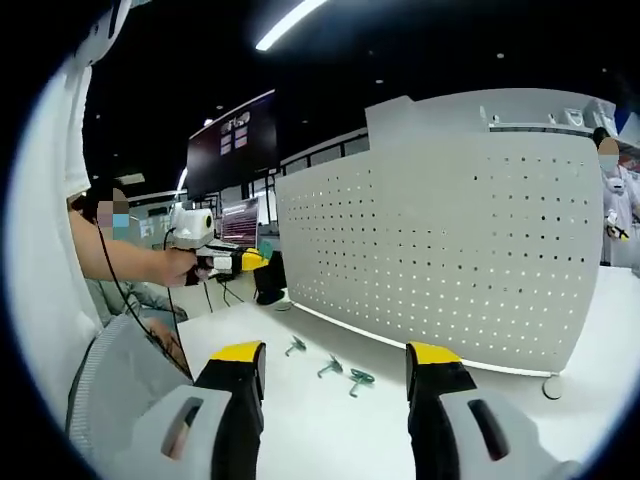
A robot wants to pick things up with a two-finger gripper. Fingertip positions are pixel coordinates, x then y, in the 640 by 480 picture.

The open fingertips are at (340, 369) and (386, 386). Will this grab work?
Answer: No

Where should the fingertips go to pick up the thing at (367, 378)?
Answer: [[352, 387], [369, 368]]

